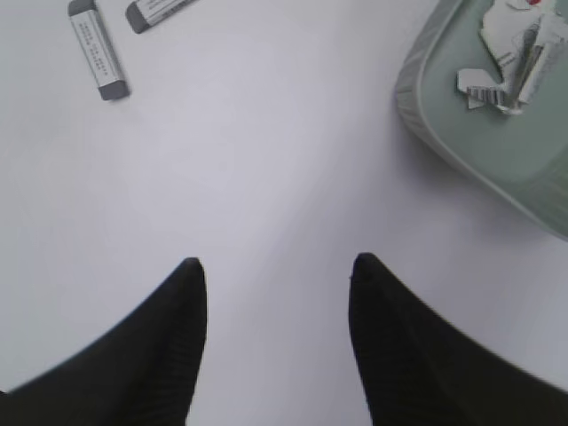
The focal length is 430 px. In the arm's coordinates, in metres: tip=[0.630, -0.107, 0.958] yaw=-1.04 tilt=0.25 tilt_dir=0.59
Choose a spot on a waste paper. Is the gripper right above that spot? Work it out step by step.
Waste paper: pixel (507, 61)
Where the gripper would land: (280, 187)
Offset right in the image ≈ 0.141 m
Offset up in the image ≈ 0.081 m
Image right, in the arm's axes = (cos(yaw), sin(yaw)) = (cos(-1.04), sin(-1.04)) = (0.506, -0.862)
Image up, in the arm's axes = (-sin(yaw), cos(yaw)) = (0.862, 0.506)
Move = offset right × image right + offset up × image up = 0.141 × (0.506, -0.862) + 0.081 × (0.862, 0.506) = (0.141, -0.081) m
Target = tip + move = (0.630, -0.107) + (0.141, -0.081) = (0.771, -0.188) m
Distance to move = √(0.141² + (-0.081)²) = 0.163 m
Lined up (within 0.02 m)? 0.163 ≥ 0.02, so no
